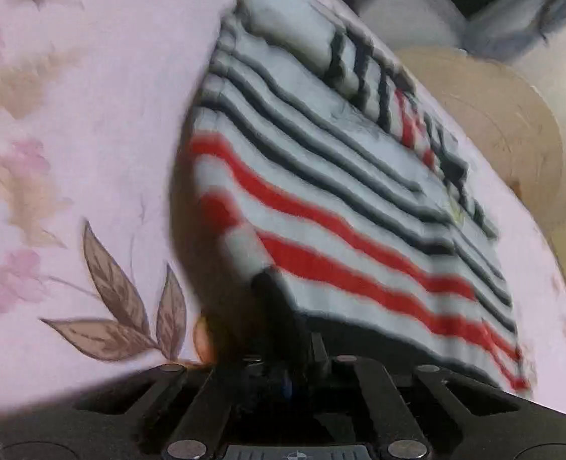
[request] The cream round headboard at pixel (498, 119) is how far from the camera? No need to be exact.
[reply] around 186 centimeters
[request] Give me the depth of the pink floral bedsheet at pixel (21, 104). No need to be exact.
[reply] around 10 centimeters
[request] What distance is the point at (55, 56) from the camera at? No need to be exact.
[reply] around 12 centimeters
